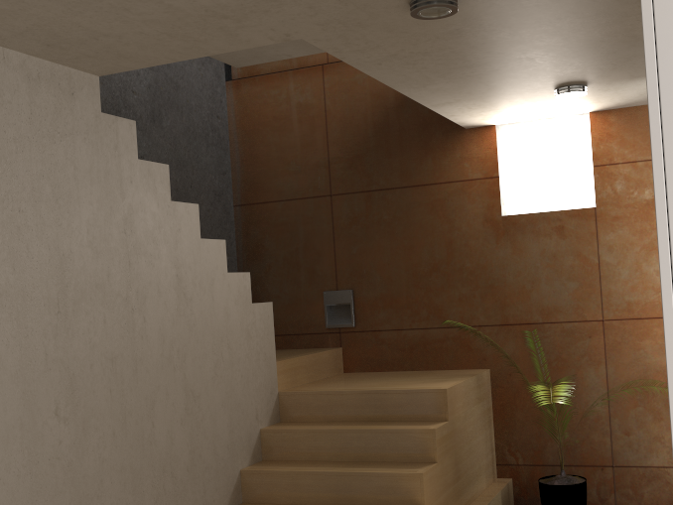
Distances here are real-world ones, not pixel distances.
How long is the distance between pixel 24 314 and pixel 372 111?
10.8 ft

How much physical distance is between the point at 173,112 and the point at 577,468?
11.5 ft

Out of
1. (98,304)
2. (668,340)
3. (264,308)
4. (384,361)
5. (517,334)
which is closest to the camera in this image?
(668,340)

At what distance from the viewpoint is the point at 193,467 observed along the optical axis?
4376mm

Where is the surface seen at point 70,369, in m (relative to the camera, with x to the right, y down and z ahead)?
(-1.09, 0.48, 3.63)

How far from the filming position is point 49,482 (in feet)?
11.4

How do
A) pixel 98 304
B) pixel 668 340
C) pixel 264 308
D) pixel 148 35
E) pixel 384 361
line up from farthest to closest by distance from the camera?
pixel 384 361 → pixel 264 308 → pixel 98 304 → pixel 148 35 → pixel 668 340

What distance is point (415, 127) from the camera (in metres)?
5.99

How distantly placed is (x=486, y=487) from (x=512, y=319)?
42.7 inches

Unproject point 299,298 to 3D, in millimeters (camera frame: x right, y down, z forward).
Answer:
(-267, 329, 6326)

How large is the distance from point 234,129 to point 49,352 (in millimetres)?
3324

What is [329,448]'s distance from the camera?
191 inches

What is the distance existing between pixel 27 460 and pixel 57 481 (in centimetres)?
19

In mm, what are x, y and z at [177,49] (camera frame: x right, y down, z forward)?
(-644, -822, 3604)

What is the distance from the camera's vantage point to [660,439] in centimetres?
533

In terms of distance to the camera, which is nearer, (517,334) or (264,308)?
(264,308)

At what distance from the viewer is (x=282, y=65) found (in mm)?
6518

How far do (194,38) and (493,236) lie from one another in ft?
9.47

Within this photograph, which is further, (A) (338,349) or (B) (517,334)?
(A) (338,349)

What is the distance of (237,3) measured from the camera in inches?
122

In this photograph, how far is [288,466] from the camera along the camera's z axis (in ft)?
15.7

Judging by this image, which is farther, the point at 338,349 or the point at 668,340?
the point at 338,349

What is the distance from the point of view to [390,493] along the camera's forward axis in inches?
175
